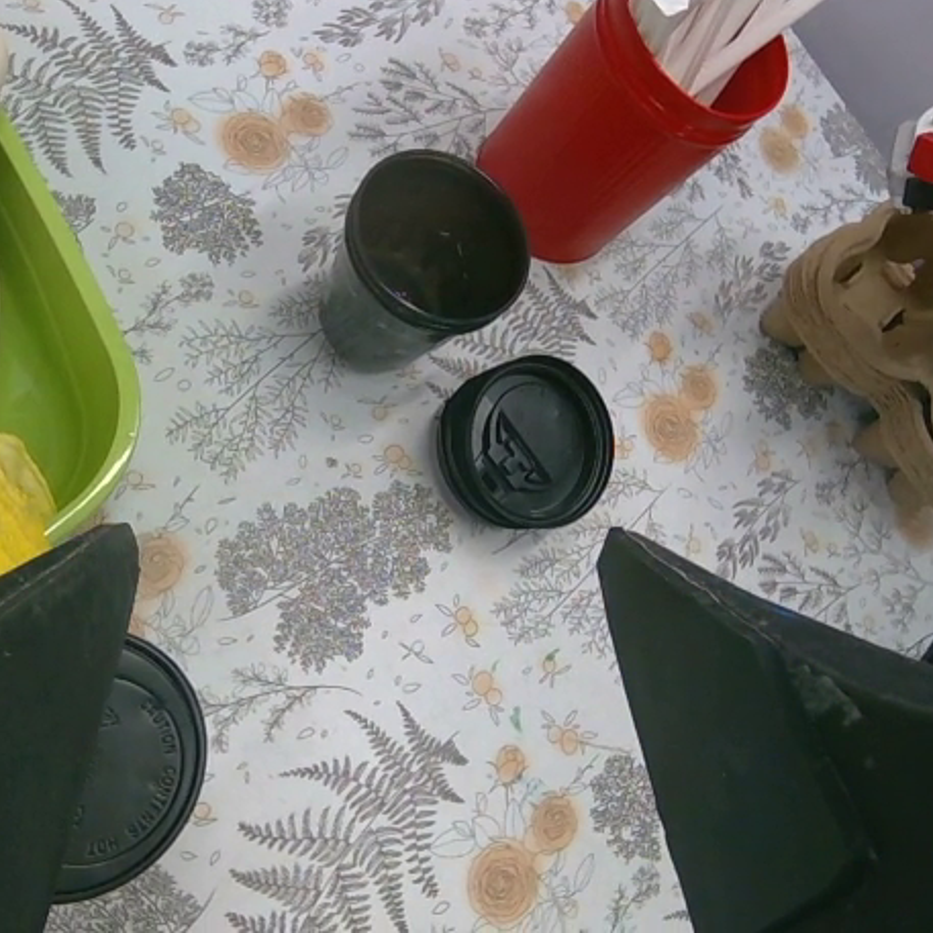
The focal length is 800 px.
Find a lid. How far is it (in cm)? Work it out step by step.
Location: (525, 431)
Edge pixels: (437, 442), (611, 442)
Apparent size = 611 - 437 = 174 px
True size ~ 9.8 cm
Depth = focal length * true size / apparent size = 800 * 9.8 / 174 = 45.1 cm
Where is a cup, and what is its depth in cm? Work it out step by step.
Location: (429, 264)
Edge pixels: (324, 297), (510, 204)
Apparent size = sqrt((510 - 324)**2 + (297 - 204)**2) = 208 px
True size ~ 10.1 cm
Depth = focal length * true size / apparent size = 800 * 10.1 / 208 = 38.8 cm
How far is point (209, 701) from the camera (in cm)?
37.9
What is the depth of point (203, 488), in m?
0.404
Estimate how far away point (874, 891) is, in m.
0.071
